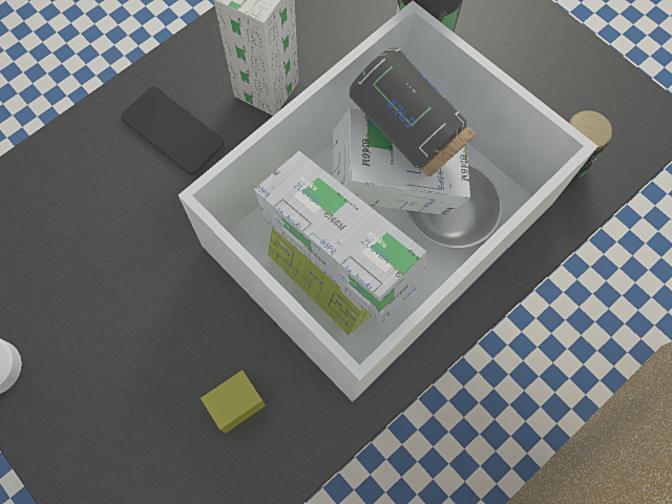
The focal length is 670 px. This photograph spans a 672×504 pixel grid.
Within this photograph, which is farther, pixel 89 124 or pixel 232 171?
pixel 89 124

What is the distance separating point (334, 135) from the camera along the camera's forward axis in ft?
2.94

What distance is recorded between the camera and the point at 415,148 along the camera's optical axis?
79.8cm

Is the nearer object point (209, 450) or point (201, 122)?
point (209, 450)

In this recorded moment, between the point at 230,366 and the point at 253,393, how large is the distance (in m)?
0.07

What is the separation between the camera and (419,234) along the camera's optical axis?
3.121 ft

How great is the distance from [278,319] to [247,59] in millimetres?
355

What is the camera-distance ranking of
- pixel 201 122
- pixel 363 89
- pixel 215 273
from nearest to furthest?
pixel 363 89
pixel 215 273
pixel 201 122

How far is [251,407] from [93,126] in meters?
0.50

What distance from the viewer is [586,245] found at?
1.63 metres

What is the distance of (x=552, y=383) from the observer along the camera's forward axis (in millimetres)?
1517

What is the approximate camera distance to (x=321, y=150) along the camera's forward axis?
0.99 meters

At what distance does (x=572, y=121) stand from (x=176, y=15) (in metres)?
1.29

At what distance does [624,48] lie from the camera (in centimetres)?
182.6

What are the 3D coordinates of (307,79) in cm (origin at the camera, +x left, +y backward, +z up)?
(4.5, -103.9, 26.7)

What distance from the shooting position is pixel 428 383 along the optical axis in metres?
0.88

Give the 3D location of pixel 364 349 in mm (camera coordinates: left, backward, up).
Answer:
(-38, -894, -129)
